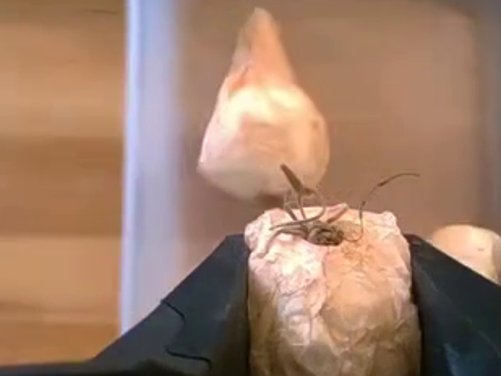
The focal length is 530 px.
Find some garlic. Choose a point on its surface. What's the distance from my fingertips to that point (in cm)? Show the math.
Where the fingertips would meet: pixel (338, 259), depth: about 10.9 cm
Garlic: pixel (268, 127), depth: about 15.3 cm
Forward = object depth - fingertip depth = 15.3 - 10.9 = 4.4 cm
Right of the fingertips: about -1.6 cm
Down from the fingertips: about -3.1 cm
Straight-line distance = sqrt(forward^2 + right^2 + down^2) = sqrt(4.4^2 + (-1.6)^2 + (-3.1)^2) = 5.6 cm
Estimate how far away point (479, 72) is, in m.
0.195
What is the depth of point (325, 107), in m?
0.189
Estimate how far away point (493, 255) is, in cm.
16.1
